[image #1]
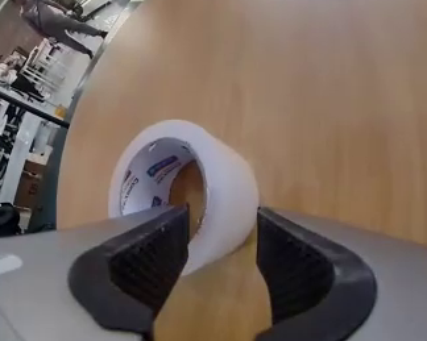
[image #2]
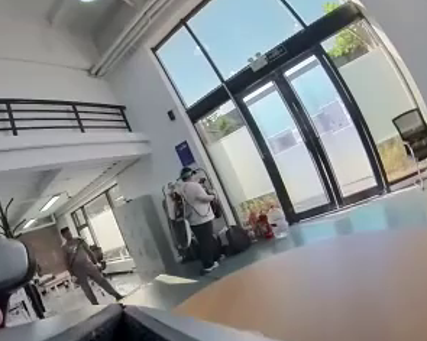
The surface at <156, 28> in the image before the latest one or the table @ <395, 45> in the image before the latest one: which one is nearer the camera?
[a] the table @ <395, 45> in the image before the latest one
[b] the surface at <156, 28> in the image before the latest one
a

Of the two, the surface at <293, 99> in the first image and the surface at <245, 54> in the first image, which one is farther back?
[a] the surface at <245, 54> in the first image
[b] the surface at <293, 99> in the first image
a

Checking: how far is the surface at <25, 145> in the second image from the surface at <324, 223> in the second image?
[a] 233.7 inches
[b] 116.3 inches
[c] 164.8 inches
c

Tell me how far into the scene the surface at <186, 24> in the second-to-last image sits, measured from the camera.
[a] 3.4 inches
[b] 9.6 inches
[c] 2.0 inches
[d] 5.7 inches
b

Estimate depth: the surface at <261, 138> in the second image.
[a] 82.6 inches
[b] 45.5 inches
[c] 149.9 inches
c

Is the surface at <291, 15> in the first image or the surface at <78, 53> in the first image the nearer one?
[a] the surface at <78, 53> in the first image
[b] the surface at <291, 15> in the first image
b

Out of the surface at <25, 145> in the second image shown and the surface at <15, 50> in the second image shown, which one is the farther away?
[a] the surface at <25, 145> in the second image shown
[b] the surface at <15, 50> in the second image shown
b

